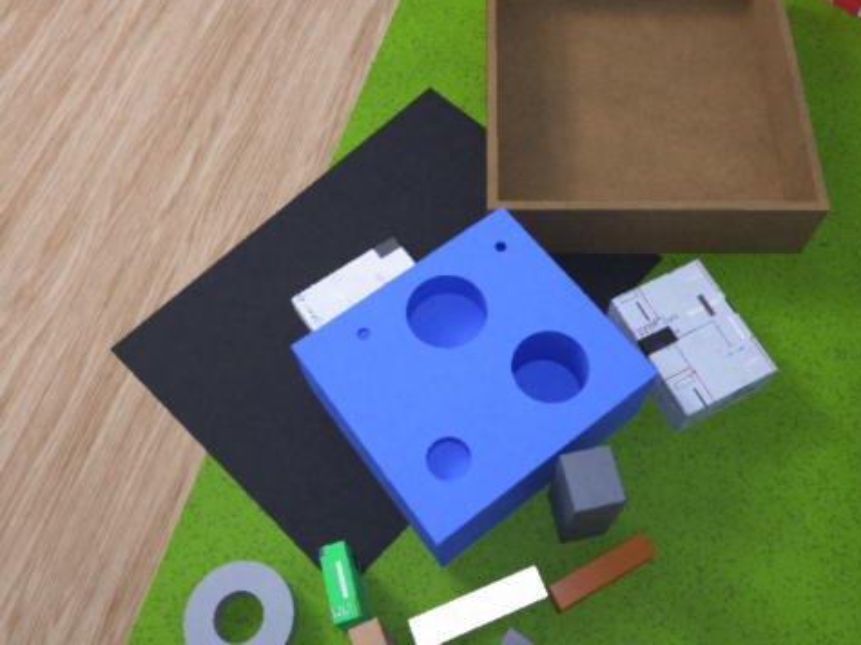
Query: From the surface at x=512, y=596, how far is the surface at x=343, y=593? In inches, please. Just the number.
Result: 4.7
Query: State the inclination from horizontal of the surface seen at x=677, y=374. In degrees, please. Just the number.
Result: 1
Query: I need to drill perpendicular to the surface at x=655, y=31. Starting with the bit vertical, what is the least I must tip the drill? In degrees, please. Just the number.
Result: 0
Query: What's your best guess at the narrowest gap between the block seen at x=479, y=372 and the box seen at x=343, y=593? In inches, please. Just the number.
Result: 1.6
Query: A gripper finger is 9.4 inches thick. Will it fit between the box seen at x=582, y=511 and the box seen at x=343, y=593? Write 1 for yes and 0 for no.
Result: 0
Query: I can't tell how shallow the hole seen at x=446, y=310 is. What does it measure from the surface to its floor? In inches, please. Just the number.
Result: 1.1
